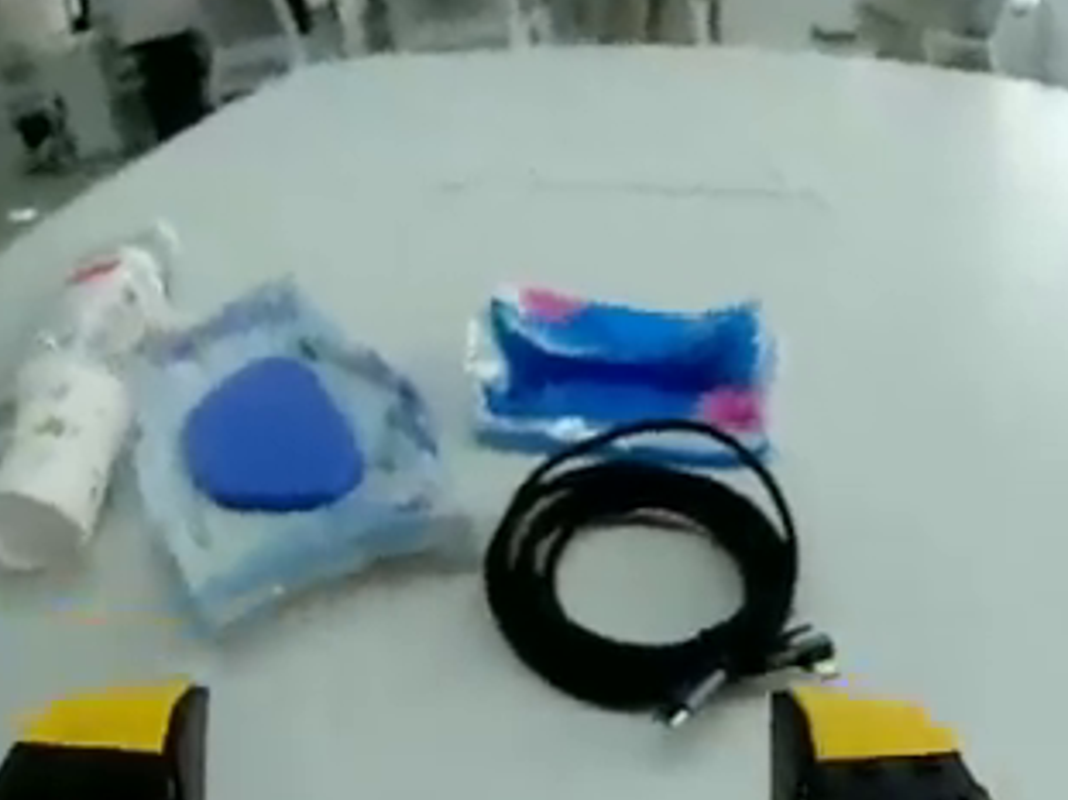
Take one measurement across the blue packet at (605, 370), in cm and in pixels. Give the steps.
Physical span ≈ 13.2 cm
Endpoints: (472, 370), (770, 370)
Apparent span = 770 − 472 = 298 px
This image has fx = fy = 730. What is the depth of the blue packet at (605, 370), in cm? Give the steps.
Distance = focal length × physical span ÷ apparent span = 730 × 13.2 ÷ 298 = 32.3 cm
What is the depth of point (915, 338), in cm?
33.9
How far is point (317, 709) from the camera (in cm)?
20.9
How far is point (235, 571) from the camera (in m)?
0.232
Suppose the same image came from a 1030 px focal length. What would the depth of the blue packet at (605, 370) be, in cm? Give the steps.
Distance = focal length × physical span ÷ apparent span = 1030 × 13.2 ÷ 298 = 45.6 cm
